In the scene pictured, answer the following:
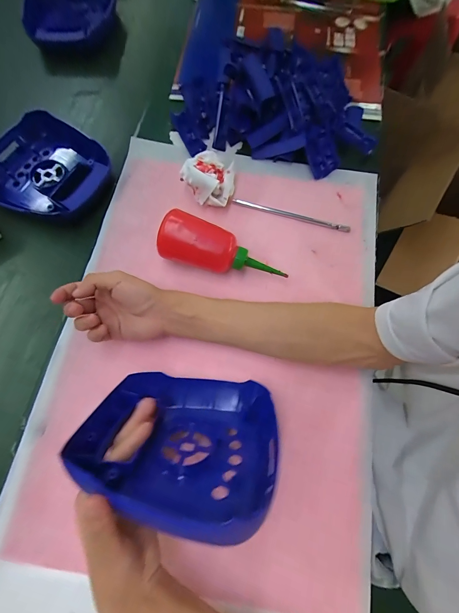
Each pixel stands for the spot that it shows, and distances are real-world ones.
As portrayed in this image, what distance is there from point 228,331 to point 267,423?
0.11 meters

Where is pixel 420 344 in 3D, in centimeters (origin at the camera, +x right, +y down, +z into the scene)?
(17.9, 3.6, 27.0)

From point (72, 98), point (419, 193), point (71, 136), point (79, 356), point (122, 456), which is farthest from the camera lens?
point (419, 193)

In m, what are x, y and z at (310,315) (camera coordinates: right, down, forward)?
(0.091, 0.010, 0.323)

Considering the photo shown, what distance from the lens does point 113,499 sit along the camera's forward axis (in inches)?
7.98

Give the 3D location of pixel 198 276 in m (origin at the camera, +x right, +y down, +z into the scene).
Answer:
(-0.043, -0.042, 0.403)

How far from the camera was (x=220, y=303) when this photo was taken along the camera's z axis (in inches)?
13.49

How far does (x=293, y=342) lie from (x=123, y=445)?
0.653 ft

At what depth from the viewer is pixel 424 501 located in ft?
1.07

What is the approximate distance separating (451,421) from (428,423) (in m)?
0.04

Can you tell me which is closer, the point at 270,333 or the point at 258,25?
the point at 270,333

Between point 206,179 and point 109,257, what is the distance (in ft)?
0.57

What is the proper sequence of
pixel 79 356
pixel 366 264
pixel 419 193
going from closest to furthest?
pixel 79 356
pixel 366 264
pixel 419 193

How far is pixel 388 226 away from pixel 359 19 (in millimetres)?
988

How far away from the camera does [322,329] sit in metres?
0.32

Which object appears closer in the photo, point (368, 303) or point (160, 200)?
point (368, 303)

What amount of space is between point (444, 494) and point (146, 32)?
92.6 centimetres

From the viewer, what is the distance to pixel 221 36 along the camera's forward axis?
512 millimetres

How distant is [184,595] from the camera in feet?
0.81

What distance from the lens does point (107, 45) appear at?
1.776ft

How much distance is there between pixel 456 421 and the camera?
0.30 metres

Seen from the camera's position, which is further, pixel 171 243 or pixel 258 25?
pixel 258 25

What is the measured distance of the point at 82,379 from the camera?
0.36 m
